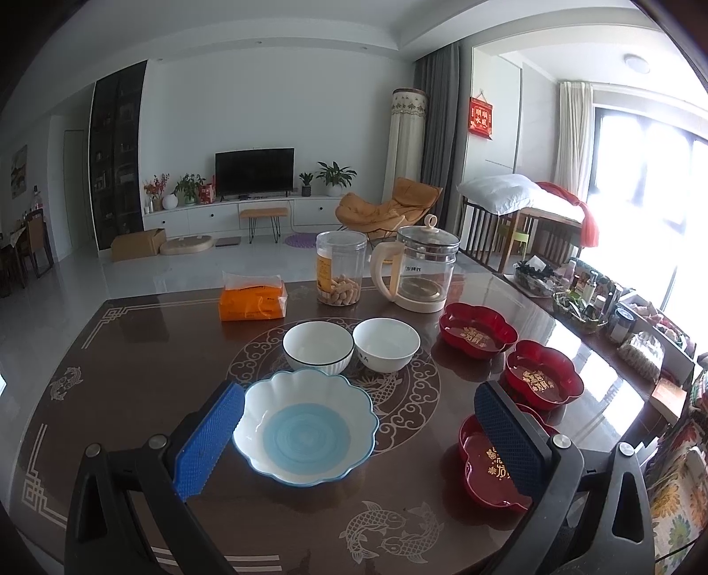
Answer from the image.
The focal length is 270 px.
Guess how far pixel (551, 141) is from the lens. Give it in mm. The distance from the camera to pixel (551, 141) is 2315 millimetres.
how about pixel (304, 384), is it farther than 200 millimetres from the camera Yes.
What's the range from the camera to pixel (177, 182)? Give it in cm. The distance from the camera to pixel (177, 182) is 231.5 centimetres.
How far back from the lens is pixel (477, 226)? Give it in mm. Pixel (477, 226) sits 2364 millimetres from the camera.
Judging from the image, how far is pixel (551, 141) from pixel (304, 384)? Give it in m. The straight-line distance between pixel (551, 141) and pixel (304, 384) is 3.843 metres.
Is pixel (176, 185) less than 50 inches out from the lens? No.
